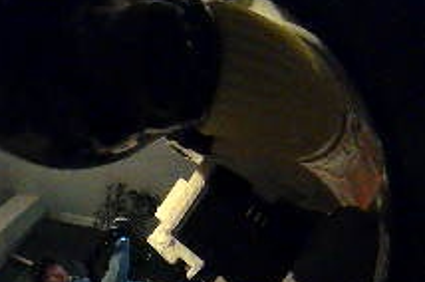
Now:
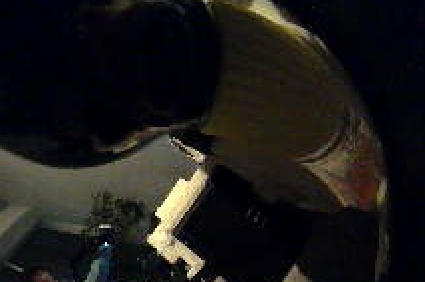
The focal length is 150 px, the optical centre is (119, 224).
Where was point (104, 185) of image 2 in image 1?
[117, 175]
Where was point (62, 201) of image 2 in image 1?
[71, 191]
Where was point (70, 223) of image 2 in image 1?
[79, 215]
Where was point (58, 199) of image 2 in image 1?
[67, 189]
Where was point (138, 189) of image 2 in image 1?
[153, 181]
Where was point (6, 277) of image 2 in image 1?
[12, 267]
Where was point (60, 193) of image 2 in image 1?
[70, 183]
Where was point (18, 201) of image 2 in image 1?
[25, 191]
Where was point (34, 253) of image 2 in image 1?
[41, 244]
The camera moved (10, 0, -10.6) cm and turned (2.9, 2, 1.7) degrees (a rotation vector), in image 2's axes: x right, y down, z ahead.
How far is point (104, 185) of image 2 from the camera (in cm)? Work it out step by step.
Match in image 1: (117, 175)
Lens distortion: small
With the camera's turn undone = (117, 175) rotated by (-2.9, -2, -1.7) degrees = (111, 183)
Shift in x = 111 - 104 = 7 px, too small to triangulate
Estimated depth ≈ 206.3 cm
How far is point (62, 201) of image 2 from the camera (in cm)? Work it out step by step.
Match in image 1: (71, 191)
Lens distortion: small
With the camera's turn undone = (71, 191) rotated by (-2.9, -2, -1.7) degrees = (65, 200)
Shift in x = 65 - 62 = 3 px, too small to triangulate
Estimated depth ≈ 246.5 cm
